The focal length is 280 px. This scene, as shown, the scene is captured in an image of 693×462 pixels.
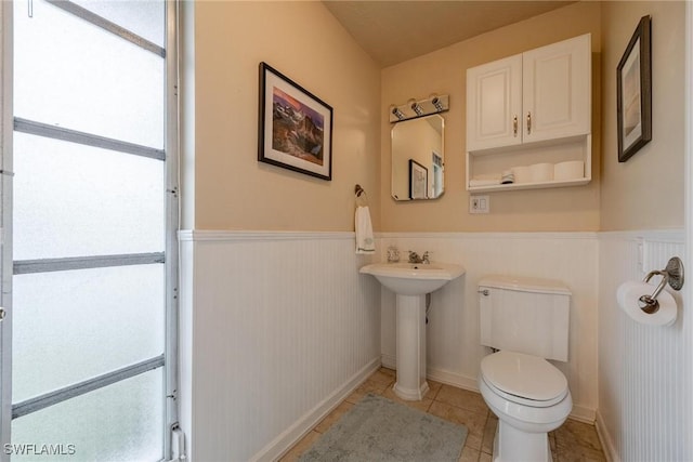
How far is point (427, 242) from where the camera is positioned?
7.23ft

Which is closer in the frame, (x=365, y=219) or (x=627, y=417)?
(x=627, y=417)

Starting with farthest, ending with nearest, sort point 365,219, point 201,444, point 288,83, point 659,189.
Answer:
point 365,219, point 288,83, point 201,444, point 659,189

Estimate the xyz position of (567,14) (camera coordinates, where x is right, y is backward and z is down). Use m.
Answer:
(1.39, -1.77, -1.36)

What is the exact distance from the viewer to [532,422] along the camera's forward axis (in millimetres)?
1132

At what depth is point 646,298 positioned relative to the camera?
31.1 inches

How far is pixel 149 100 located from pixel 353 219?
52.2 inches

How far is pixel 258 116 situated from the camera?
1343mm

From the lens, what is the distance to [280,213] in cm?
147

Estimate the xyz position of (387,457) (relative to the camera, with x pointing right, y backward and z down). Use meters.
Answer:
(0.20, -1.41, 1.13)

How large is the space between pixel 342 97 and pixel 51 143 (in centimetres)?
154

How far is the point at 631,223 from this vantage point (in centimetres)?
117

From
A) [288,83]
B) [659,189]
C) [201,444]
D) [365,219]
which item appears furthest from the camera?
[365,219]

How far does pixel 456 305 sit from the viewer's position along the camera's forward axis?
82.4 inches

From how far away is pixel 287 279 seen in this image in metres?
1.47

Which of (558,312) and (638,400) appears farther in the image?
(558,312)

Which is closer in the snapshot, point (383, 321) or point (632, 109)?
point (632, 109)

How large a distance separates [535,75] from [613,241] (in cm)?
106

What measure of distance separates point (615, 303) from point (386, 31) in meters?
2.12

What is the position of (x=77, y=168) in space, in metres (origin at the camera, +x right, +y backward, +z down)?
(-0.88, -0.93, -0.21)

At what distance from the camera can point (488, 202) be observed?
78.7 inches

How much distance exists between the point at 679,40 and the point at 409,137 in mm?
1565

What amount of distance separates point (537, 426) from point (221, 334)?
4.38 ft
